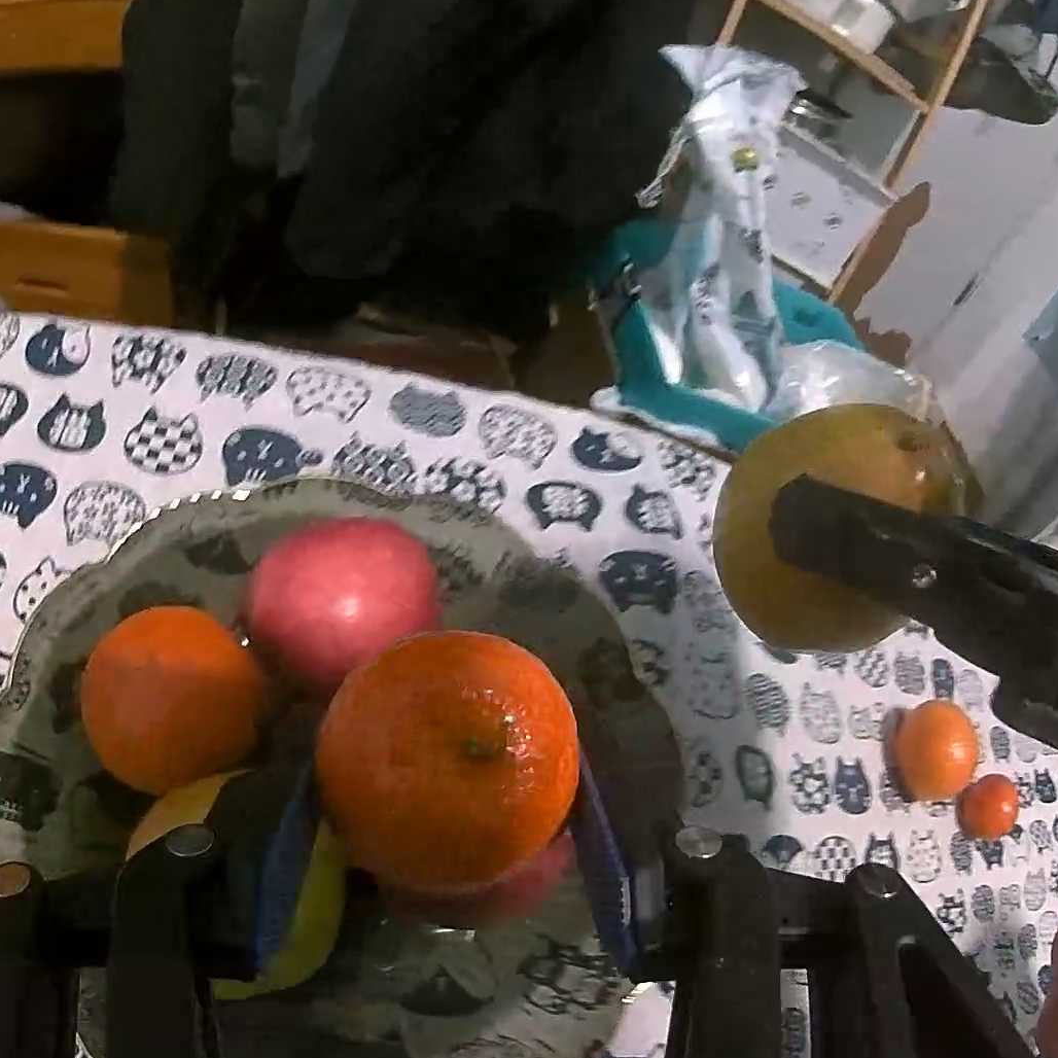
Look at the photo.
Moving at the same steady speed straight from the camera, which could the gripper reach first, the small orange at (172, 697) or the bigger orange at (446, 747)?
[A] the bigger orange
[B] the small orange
[A]
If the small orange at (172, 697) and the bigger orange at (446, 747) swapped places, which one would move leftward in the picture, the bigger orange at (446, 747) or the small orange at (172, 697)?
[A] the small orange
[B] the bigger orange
[B]
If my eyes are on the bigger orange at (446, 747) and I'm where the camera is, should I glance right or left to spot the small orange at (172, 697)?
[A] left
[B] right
[A]
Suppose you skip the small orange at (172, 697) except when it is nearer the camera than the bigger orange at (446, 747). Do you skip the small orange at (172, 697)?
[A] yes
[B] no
[A]
